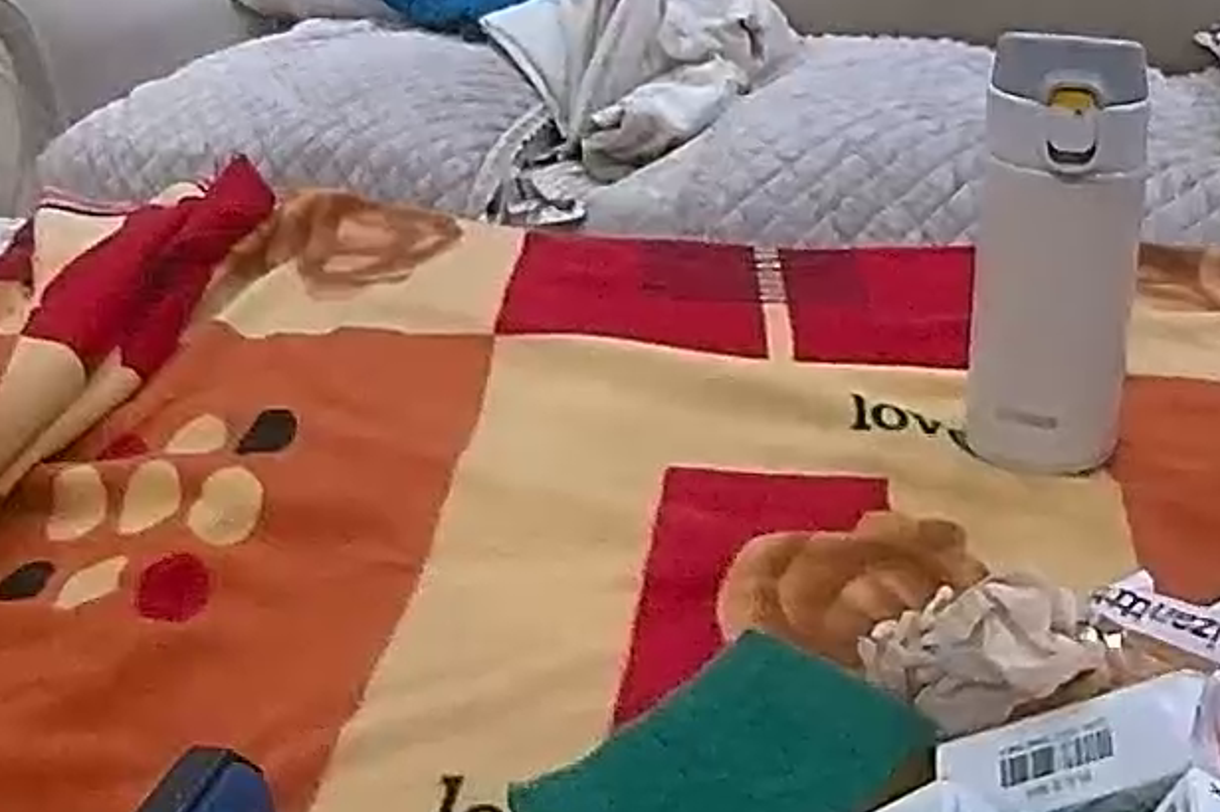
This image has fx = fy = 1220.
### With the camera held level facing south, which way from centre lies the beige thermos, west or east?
west

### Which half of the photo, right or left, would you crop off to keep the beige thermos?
left

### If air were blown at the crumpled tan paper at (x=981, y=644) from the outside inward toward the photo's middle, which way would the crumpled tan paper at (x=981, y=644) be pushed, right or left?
left

